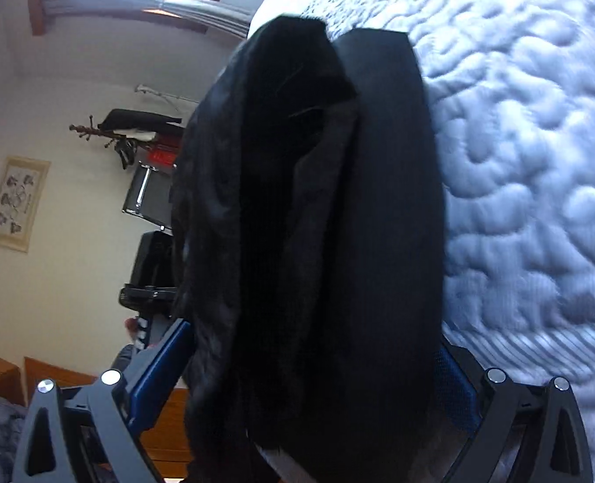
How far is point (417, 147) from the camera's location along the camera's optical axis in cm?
9.3

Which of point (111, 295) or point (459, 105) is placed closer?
point (459, 105)

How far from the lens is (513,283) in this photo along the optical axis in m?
0.07

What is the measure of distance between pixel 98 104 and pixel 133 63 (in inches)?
21.24

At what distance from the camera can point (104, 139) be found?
6.263ft

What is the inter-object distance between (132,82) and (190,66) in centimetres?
65.7

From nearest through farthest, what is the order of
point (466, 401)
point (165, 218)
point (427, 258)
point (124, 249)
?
1. point (466, 401)
2. point (427, 258)
3. point (165, 218)
4. point (124, 249)

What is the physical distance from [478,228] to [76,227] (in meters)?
2.67

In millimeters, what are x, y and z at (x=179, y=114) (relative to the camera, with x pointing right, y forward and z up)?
(-1205, 2345, 1298)

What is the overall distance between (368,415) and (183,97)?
118.85 inches

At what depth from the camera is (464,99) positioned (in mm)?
86

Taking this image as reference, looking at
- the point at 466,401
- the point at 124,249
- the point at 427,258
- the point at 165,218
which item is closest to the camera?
the point at 466,401

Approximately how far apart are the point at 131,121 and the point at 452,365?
236.7 cm

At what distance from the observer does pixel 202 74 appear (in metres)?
2.13

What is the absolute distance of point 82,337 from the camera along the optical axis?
68.04 inches

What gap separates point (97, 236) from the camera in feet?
6.27

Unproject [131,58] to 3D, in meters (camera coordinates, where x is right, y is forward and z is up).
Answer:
(-1.567, 1.728, 1.716)

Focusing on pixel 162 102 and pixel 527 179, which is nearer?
pixel 527 179

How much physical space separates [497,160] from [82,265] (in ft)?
8.70

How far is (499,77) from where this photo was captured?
6.8cm

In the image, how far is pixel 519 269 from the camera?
65 millimetres

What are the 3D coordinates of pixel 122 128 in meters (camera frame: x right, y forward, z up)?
(-1.450, 1.738, 0.930)
